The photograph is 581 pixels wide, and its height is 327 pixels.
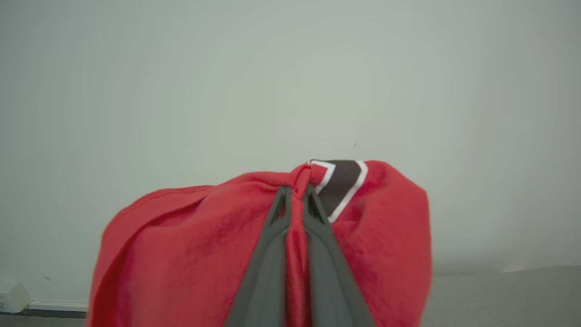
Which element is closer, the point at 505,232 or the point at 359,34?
the point at 359,34

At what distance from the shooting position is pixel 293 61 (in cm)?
41.3

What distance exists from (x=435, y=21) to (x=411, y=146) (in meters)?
0.24

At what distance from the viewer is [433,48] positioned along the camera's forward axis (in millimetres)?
399

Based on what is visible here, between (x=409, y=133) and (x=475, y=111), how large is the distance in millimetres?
141

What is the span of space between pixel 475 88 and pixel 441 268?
49.1 cm

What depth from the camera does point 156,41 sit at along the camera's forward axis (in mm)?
378

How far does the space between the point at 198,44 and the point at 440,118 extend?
0.49 metres

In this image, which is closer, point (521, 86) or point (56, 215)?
point (521, 86)

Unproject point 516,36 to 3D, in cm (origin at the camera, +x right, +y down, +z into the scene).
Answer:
(41.6, -22.5, 37.9)

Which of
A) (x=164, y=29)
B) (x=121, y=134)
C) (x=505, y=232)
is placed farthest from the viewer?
(x=505, y=232)

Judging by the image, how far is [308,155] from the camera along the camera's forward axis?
479 millimetres

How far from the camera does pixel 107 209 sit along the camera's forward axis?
52.9 centimetres

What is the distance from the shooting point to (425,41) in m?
0.39

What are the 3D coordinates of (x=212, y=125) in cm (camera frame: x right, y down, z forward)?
(-15.7, -6.8, 45.6)

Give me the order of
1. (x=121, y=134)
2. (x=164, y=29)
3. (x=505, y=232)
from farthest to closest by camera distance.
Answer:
(x=505, y=232)
(x=121, y=134)
(x=164, y=29)

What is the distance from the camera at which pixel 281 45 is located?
1.318 feet

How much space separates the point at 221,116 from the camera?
0.45 m

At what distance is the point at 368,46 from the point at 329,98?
0.375ft

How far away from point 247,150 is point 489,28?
0.51 meters

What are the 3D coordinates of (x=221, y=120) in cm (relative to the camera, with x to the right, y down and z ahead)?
(-13.7, -7.8, 45.2)

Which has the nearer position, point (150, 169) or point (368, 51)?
point (368, 51)

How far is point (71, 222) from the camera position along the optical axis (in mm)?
524
